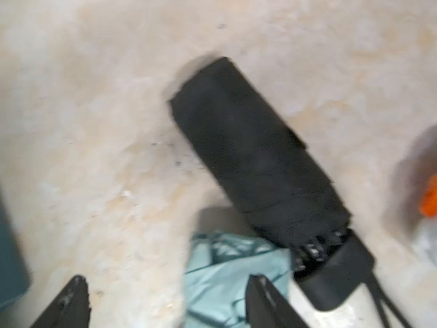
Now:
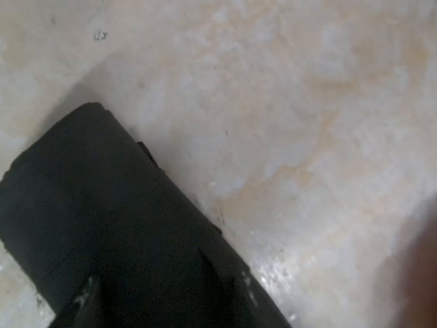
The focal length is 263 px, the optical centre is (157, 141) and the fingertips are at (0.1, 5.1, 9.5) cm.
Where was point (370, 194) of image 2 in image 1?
[389, 120]
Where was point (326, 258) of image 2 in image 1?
[355, 156]
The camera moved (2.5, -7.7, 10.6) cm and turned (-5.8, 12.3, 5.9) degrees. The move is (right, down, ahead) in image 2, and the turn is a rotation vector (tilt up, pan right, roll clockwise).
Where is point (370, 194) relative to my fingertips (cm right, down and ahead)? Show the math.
Match in image 1: (389, 120)
Lens distortion: small
Without the rotation = (389, 120) rotated by (5.8, -12.3, -5.9) degrees = (302, 80)
Parallax in y = 80 - 194 = -114 px
Pixels from centre = 80 - 141 = -61 px
Depth = (focal length · move down - pixels from centre · move ahead) / parallax = (263 · (-7.7) - (-61) · 10.6) / (-114) = (-2025.1 - (-646.6)) / (-114) = -1378.5 / (-114) = 12.1 cm
Right of the camera = (x - centre x) · depth / focal length = (370 - 157) · 12.1 / 263 = 9.8 cm
Down from the camera = (y - centre y) · depth / focal length = (194 - 141) · 12.1 / 263 = 2.4 cm
Offset = (right, down, depth) - fingertips = (9.8, 2.4, 12.1) - (0.1, 5.1, 9.5) = (9.7, -2.7, 2.6) cm
Would the fingertips close on that exact spot? no
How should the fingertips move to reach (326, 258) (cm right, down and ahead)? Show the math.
Match in image 1: (355, 156)
Lens distortion: small
Without the rotation = (355, 156) rotated by (5.8, -12.3, -5.9) degrees = (277, 114)
Parallax in y = 114 - 258 = -144 px
Pixels from centre = 114 - 141 = -27 px
Depth = (focal length · move down - pixels from centre · move ahead) / parallax = (263 · (-7.7) - (-27) · 10.6) / (-144) = (-2025.1 - (-286.2)) / (-144) = -1738.9 / (-144) = 12.1 cm
Right of the camera ≈ 7.7 cm
Down from the camera ≈ 5.1 cm
Offset = (right, down, depth) - fingertips = (7.7, 5.1, 12.1) - (0.1, 5.1, 9.5) = (7.6, 0.0, 2.6) cm
Would the fingertips close on that exact spot? no
